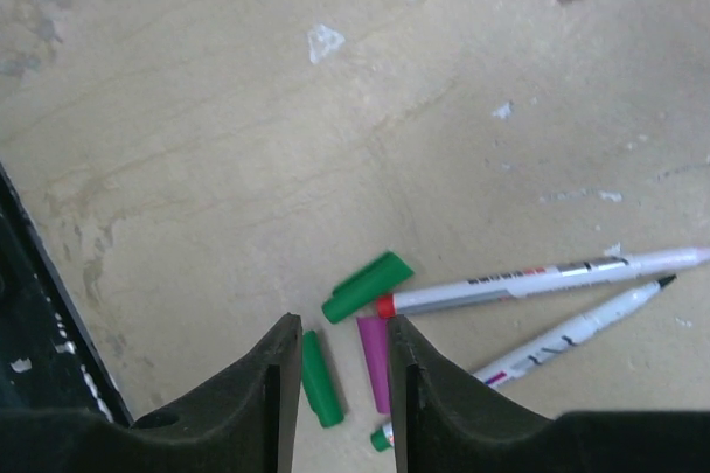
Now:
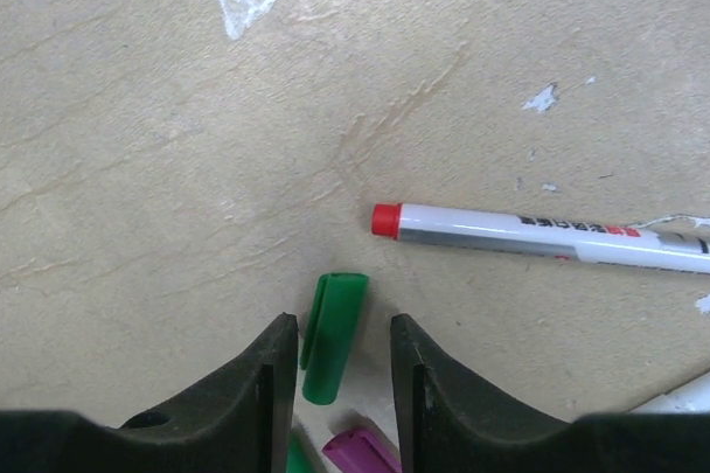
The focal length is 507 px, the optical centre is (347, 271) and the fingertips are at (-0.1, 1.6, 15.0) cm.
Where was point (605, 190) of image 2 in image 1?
[542, 171]
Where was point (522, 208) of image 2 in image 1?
[487, 179]
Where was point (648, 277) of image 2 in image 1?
[571, 234]
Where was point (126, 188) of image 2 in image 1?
[228, 152]
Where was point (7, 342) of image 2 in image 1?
[121, 256]
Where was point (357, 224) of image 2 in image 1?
[378, 184]
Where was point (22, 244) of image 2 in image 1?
[149, 186]
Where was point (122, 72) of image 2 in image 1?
[240, 79]
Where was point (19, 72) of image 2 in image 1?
[175, 76]
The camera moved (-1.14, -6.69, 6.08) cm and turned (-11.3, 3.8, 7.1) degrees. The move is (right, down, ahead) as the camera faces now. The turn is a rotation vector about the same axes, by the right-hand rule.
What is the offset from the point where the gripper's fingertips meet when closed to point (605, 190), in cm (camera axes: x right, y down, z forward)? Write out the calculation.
In image 1: (542, 171)
Lens distortion: small
Corrected for the turn = (542, 171) rotated by (11.3, -3.8, -7.1) degrees = (495, 42)
Disparity in y = 42 - 190 = -148 px
Pixels from centre = 42 - 271 = -229 px
Depth = (focal length * move down - pixels from centre * move ahead) / disparity = (507 * (-6.69) - (-229) * 6.08) / (-148) = (-3391.83 - (-1392.32)) / (-148) = -1999.51 / (-148) = 13.5 cm
Right of the camera = (x - centre x) * depth / focal length = (605 - 347) * 13.5 / 507 = 6.9 cm
Down from the camera = (y - centre y) * depth / focal length = (190 - 271) * 13.5 / 507 = -2.2 cm
Offset = (right, down, depth) - fingertips = (6.9, -2.2, 13.5) - (-0.1, 1.6, 15.0) = (7.0, -3.8, -1.5) cm
Between the fingers? no
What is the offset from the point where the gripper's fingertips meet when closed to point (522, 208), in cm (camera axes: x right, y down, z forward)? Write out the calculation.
In image 1: (487, 179)
Lens distortion: small
Corrected for the turn = (487, 179) rotated by (11.3, -3.8, -7.1) degrees = (439, 57)
Disparity in y = 57 - 208 = -151 px
Pixels from centre = 57 - 271 = -214 px
Depth = (focal length * move down - pixels from centre * move ahead) / disparity = (507 * (-6.69) - (-214) * 6.08) / (-151) = (-3391.83 - (-1301.12)) / (-151) = -2090.71 / (-151) = 13.8 cm
Right of the camera = (x - centre x) * depth / focal length = (522 - 347) * 13.8 / 507 = 4.8 cm
Down from the camera = (y - centre y) * depth / focal length = (208 - 271) * 13.8 / 507 = -1.7 cm
Offset = (right, down, depth) - fingertips = (4.8, -1.7, 13.8) - (-0.1, 1.6, 15.0) = (4.9, -3.3, -1.2) cm
Between the fingers? no
